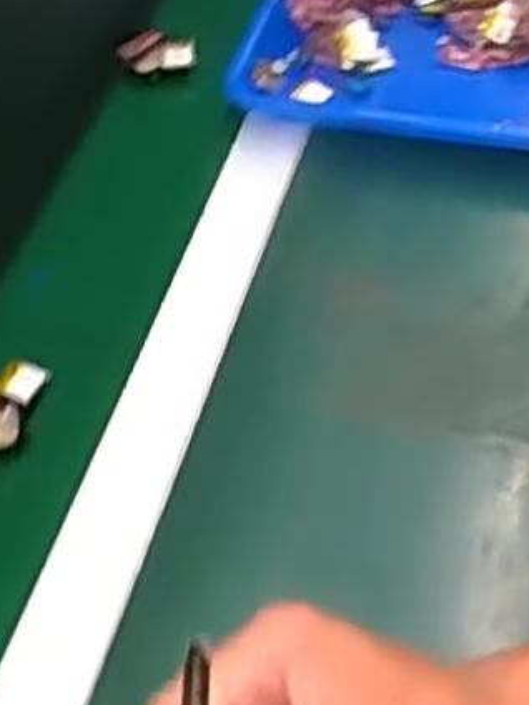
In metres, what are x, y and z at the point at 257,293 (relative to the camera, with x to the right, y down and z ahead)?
(-0.004, -0.030, 0.576)

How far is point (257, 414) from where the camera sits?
0.53 metres

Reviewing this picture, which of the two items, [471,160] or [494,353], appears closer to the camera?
[494,353]

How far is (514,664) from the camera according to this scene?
0.39 meters

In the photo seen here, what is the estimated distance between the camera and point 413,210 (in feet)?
2.09

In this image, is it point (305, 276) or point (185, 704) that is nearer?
point (185, 704)

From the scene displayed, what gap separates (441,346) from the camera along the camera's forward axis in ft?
1.84

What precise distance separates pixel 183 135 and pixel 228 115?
0.100ft

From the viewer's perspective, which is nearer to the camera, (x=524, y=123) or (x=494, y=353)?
(x=494, y=353)

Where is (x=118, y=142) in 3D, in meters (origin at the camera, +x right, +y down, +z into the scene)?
(-0.089, -0.129, 0.709)

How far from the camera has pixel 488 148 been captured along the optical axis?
653 mm

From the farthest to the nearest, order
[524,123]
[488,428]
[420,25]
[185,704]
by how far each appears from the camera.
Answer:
[420,25], [524,123], [488,428], [185,704]

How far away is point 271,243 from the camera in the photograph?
0.60m

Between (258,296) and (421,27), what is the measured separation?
0.826ft

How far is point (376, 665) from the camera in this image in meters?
0.38

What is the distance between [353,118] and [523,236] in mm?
122

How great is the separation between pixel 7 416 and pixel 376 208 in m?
0.23

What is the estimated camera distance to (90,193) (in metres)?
0.72

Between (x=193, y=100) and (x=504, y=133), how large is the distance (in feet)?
0.63

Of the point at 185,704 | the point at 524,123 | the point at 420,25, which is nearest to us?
the point at 185,704

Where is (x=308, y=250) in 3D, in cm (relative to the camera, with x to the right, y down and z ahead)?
(2.3, -5.4, 60.2)

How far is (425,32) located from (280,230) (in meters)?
0.20

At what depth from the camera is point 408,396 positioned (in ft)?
1.78
